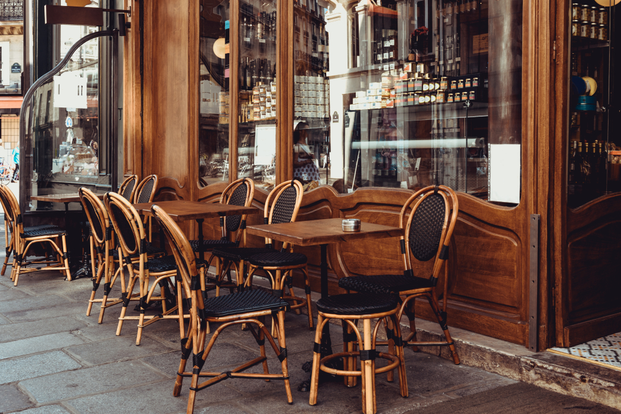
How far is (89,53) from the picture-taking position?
725cm

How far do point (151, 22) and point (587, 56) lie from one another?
17.1ft

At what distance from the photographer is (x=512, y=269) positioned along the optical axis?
3451 millimetres

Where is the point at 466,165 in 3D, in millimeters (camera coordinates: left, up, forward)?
(-969, 258, 3783)

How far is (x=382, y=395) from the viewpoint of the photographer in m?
2.93

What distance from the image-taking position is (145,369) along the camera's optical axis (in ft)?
10.8

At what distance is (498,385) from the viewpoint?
10.0 feet

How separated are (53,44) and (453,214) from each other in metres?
7.02

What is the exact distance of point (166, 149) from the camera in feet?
23.0

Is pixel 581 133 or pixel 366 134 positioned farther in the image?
pixel 366 134

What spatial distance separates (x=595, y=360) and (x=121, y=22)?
20.7 ft

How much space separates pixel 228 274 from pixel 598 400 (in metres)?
3.04

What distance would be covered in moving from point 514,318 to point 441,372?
0.54 metres

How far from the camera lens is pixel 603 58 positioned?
3.58 meters

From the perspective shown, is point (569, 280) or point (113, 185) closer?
point (569, 280)

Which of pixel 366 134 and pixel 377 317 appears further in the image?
pixel 366 134

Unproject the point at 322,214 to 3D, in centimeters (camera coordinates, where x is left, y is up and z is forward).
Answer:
(-10, -6, 488)

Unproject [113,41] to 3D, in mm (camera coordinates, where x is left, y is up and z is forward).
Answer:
(2357, 1975, 7289)

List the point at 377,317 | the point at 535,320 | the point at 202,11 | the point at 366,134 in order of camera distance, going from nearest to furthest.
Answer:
1. the point at 377,317
2. the point at 535,320
3. the point at 366,134
4. the point at 202,11

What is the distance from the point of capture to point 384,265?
4.27m

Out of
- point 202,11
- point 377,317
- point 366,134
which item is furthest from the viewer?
point 202,11

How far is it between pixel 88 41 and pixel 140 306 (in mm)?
4385

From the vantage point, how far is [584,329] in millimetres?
3402
